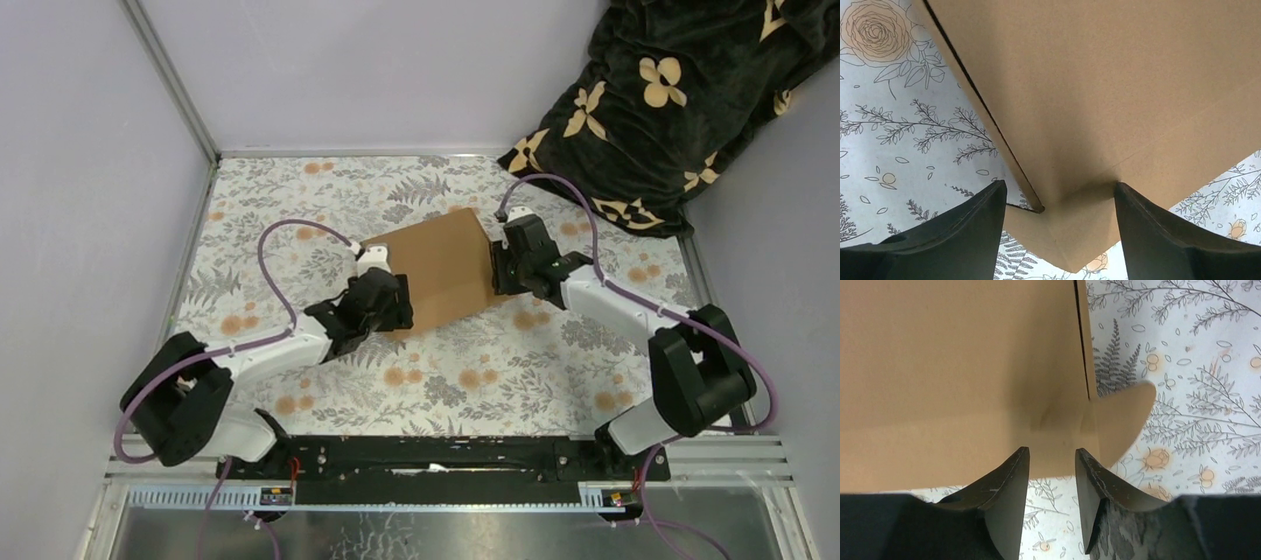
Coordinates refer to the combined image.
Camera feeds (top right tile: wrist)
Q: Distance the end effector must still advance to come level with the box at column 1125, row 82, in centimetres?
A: 3.6
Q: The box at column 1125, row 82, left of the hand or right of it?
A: right
